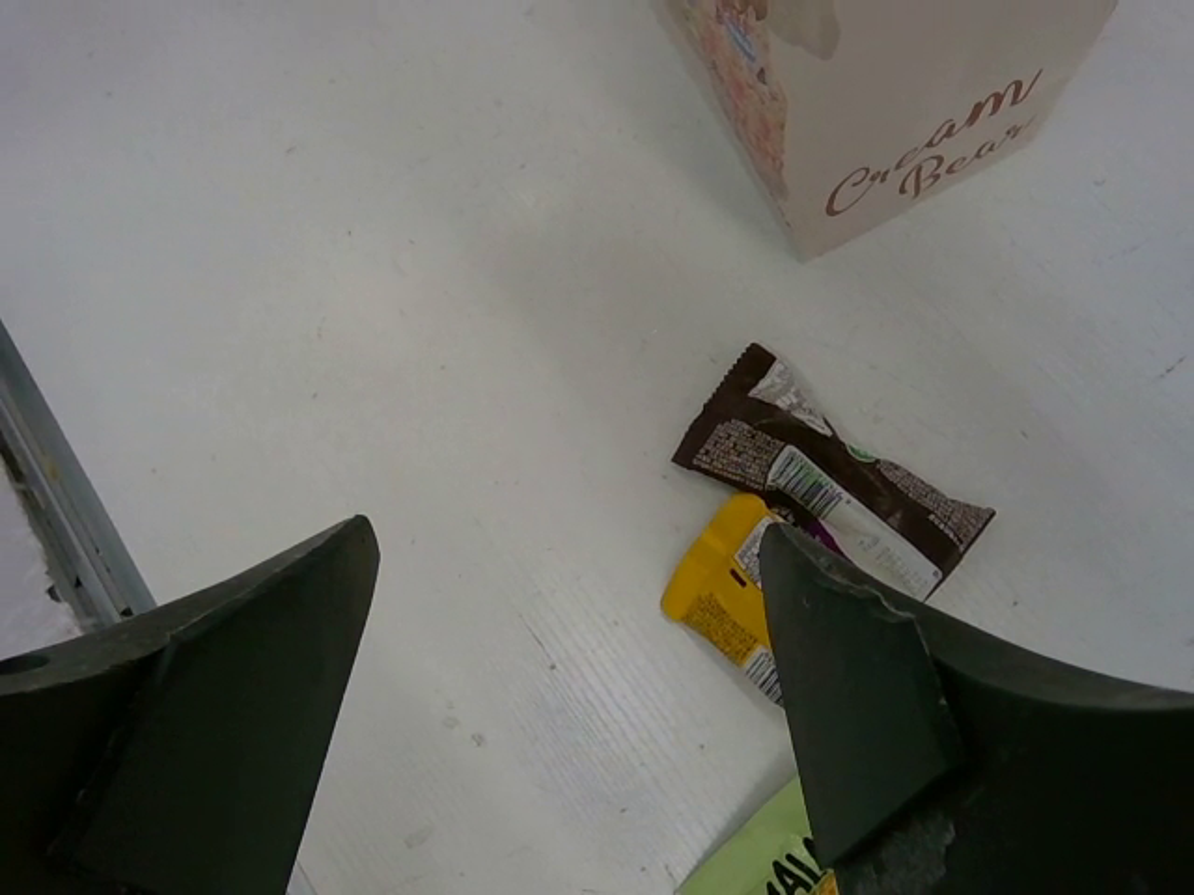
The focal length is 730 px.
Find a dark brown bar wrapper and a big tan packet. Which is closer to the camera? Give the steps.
Dark brown bar wrapper: at (760, 437), depth ≈ 29.6 cm
Big tan packet: at (864, 103), depth ≈ 23.0 cm
Depths: 23.0 < 29.6
Answer: big tan packet
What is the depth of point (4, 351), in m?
0.428
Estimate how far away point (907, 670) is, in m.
0.081
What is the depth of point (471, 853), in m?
0.321
